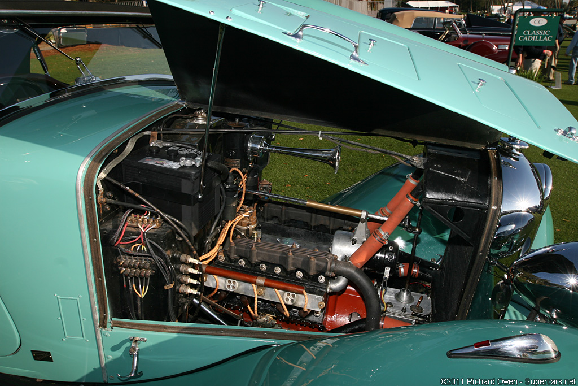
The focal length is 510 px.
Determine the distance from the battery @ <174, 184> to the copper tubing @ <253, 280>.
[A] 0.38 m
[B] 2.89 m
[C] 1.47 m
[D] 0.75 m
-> [A] 0.38 m
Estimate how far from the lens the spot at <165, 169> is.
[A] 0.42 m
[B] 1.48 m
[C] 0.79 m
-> [B] 1.48 m
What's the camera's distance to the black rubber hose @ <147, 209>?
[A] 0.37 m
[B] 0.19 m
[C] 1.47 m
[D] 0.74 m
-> [C] 1.47 m
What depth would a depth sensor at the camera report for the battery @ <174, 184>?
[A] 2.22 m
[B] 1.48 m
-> [B] 1.48 m
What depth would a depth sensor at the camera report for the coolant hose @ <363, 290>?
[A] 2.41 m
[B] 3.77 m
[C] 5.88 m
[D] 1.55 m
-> [D] 1.55 m
